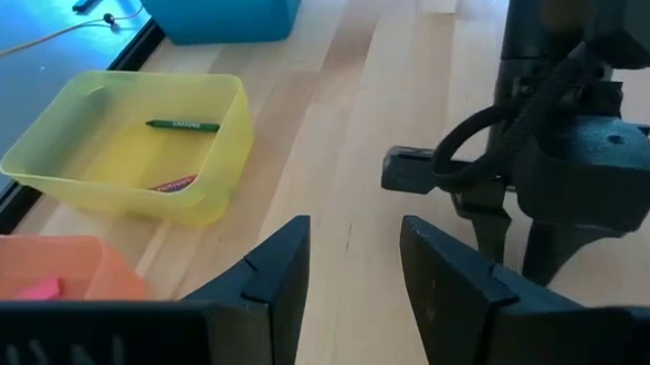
Measure the gap from the fingertips to the green crayon near (185, 125).
A) 48.8 cm
B) 32.1 cm
C) 74.2 cm
D) 112.8 cm

B

